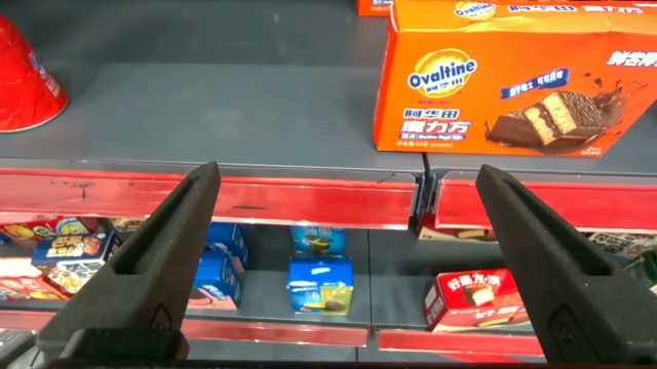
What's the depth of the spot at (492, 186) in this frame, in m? Estimated at 0.115 metres.
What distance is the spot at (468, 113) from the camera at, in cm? It's about 21.2 centimetres away.
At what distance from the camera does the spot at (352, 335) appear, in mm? Around 528 millimetres.
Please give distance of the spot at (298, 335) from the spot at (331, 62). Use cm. Around 42.0 centimetres.
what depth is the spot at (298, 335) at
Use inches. The spot at (298, 335) sits about 21.0 inches away.
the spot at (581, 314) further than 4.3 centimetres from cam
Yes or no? Yes.
